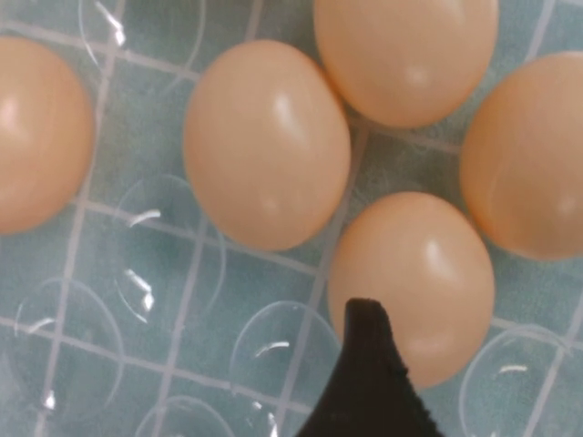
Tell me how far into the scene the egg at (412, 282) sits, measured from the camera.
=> about 0.130 m
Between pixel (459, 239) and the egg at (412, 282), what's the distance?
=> about 0.016 m
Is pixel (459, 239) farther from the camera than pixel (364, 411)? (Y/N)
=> Y
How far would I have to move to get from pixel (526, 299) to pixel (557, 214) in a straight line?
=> about 0.055 m
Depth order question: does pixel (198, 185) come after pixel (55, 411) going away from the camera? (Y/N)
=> N
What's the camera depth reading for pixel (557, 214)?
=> about 0.122 m
